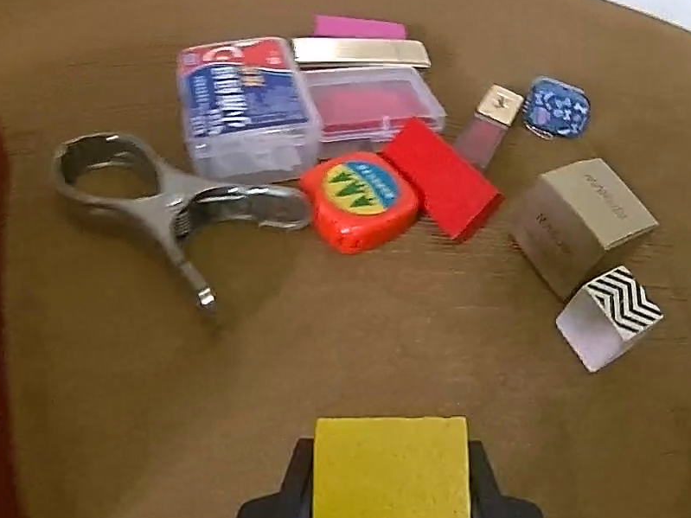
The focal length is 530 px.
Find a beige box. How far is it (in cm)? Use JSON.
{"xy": [583, 227], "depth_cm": 21.5}
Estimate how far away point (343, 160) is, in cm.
24.6
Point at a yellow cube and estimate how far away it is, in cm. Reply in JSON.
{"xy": [393, 493], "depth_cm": 9.5}
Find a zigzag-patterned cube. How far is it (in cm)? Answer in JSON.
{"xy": [608, 316], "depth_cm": 20.5}
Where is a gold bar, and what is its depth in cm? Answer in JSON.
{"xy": [358, 53], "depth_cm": 29.1}
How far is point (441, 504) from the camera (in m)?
0.09
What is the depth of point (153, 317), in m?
0.20
